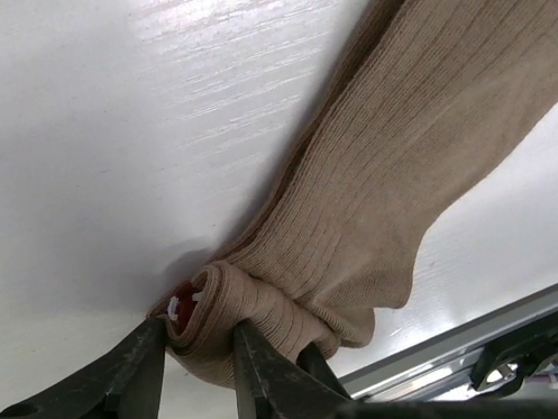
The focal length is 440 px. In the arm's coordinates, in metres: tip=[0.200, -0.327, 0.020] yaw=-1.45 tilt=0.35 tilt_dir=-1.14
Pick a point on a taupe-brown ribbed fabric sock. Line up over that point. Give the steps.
Taupe-brown ribbed fabric sock: at (441, 83)
Where the gripper would land: (196, 323)
Offset right in the picture ≈ 0.072 m
Offset up in the picture ≈ 0.071 m
Picture right, in the arm's axes = (cos(yaw), sin(yaw)) = (cos(-1.45), sin(-1.45)) = (0.121, -0.993)
Picture up, in the arm's axes = (-sin(yaw), cos(yaw)) = (0.993, 0.121)
Move = offset right · picture right + offset up · picture up = 0.072 · (0.121, -0.993) + 0.071 · (0.993, 0.121) = (0.079, -0.063) m
New position = tip + move = (0.200, -0.327) + (0.079, -0.063) = (0.279, -0.390) m
Length of the move = √(0.079² + (-0.063)²) = 0.101 m
Lined up before the move (within 0.02 m)? 0.101 ≥ 0.02, so no
